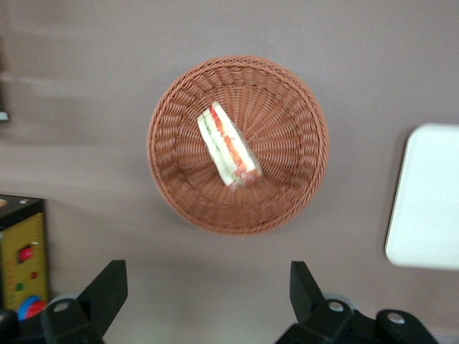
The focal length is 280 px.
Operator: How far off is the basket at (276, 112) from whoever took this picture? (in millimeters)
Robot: about 473 mm
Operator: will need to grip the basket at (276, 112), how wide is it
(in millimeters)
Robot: about 291 mm
